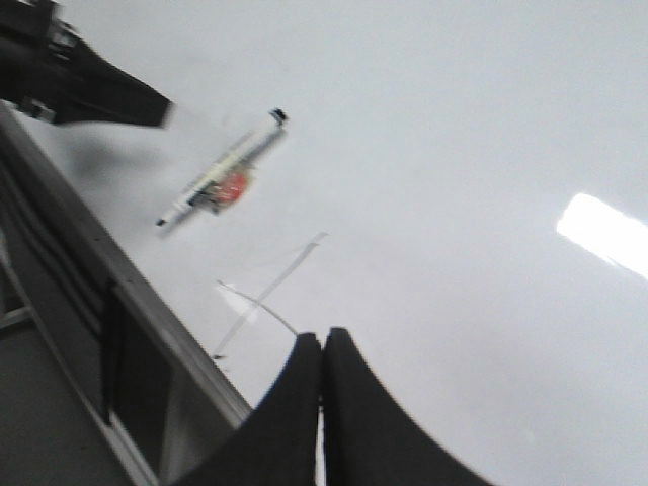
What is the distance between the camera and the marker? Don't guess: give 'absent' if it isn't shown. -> 414 mm
